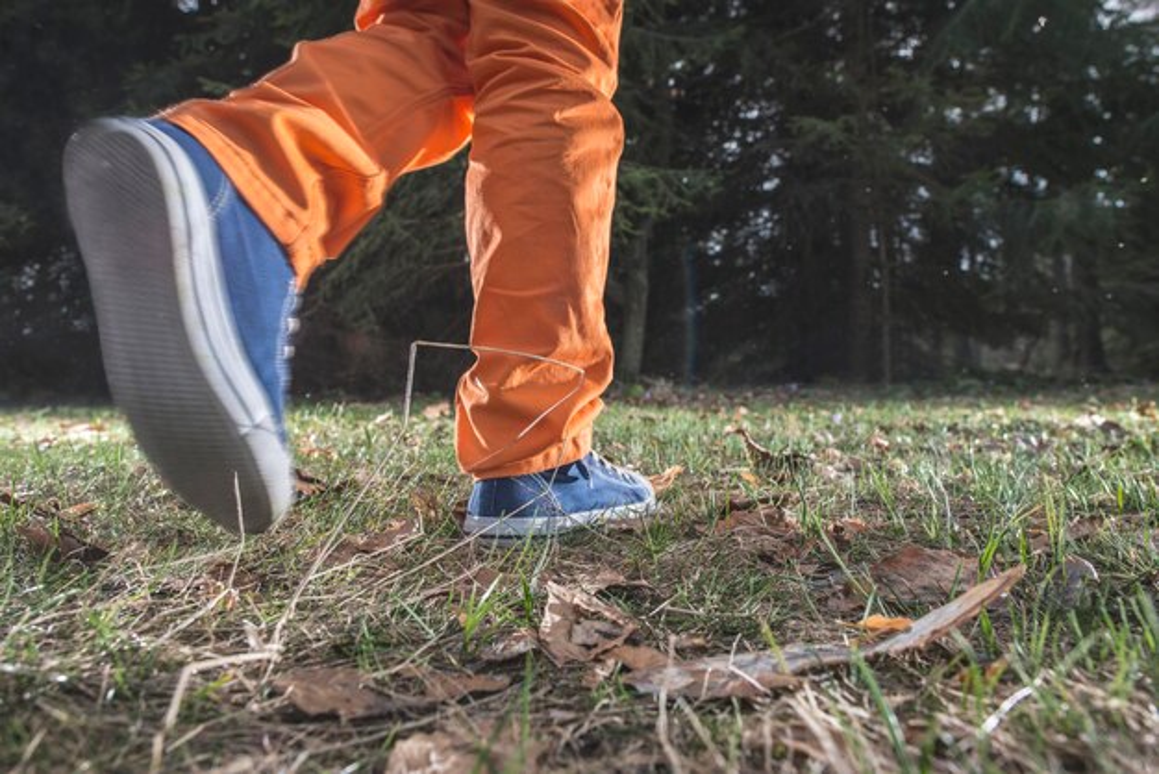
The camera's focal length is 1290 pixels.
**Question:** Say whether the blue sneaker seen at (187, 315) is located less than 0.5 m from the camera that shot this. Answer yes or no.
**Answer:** No.

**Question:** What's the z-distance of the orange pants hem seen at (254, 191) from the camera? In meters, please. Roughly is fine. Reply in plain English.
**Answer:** Seen from the camera, the orange pants hem seen at (254, 191) lies at a depth of 0.85 m.

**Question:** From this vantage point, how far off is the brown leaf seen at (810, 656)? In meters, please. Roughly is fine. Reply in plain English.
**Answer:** In camera coordinates, the brown leaf seen at (810, 656) has a depth of 0.71 m.

